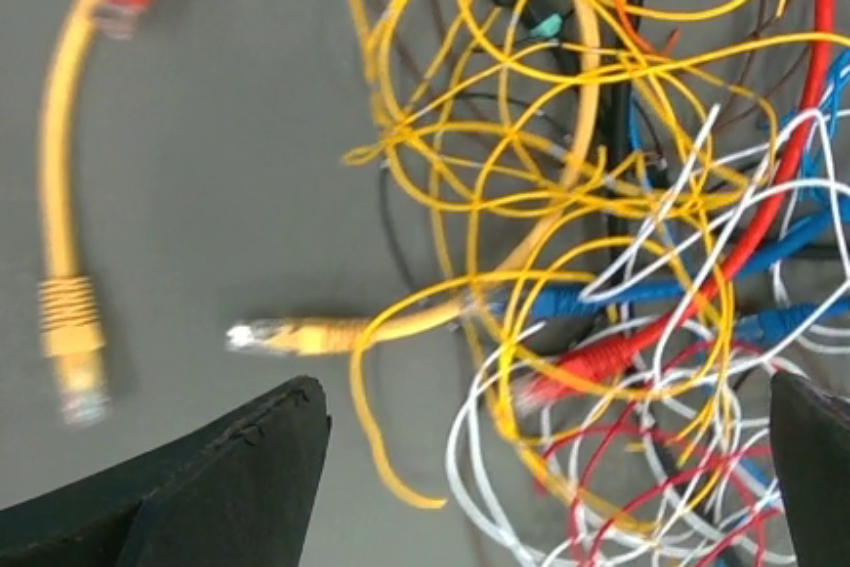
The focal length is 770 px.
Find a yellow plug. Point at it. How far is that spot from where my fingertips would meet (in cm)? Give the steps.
Where the fingertips would meet: at (544, 394), depth: about 14.9 cm
Yellow plug: at (67, 300), depth: about 22.2 cm
Ahead = object depth - fingertip depth = 22.2 - 14.9 = 7.3 cm
Right of the fingertips: about -13.9 cm
Down from the fingertips: about -1.8 cm
Total distance = sqrt(ahead^2 + right^2 + down^2) = sqrt(7.3^2 + (-13.9)^2 + (-1.8)^2) = 15.8 cm
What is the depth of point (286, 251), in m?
0.246
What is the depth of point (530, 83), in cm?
25.7
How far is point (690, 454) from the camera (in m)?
0.285
